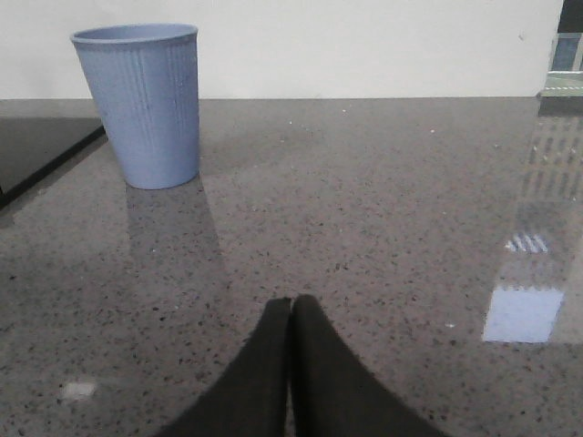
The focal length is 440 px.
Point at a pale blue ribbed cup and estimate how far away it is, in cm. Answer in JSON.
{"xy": [140, 72], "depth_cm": 27.6}
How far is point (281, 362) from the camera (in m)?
0.08
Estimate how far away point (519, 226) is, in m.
0.28
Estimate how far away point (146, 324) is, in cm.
20.7
